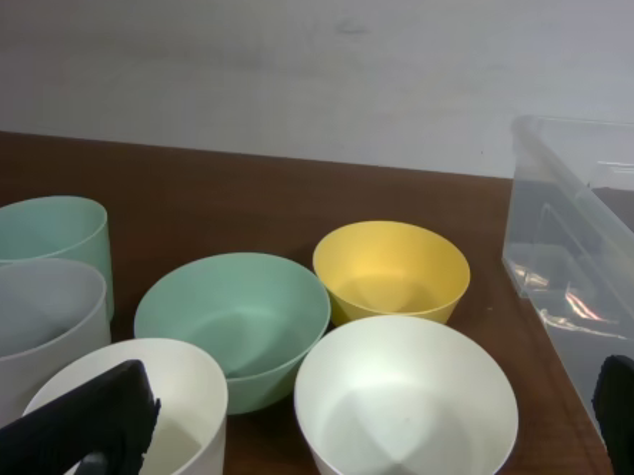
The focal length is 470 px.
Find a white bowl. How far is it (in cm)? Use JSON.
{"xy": [409, 405], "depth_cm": 28.9}
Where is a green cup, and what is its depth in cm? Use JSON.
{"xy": [50, 226], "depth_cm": 31.1}
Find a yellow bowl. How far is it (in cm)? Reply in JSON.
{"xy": [393, 270], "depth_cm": 40.9}
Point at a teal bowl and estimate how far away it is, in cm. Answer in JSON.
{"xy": [240, 304], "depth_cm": 34.8}
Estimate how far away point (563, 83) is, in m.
0.569
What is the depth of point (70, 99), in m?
0.589
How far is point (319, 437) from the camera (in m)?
0.251
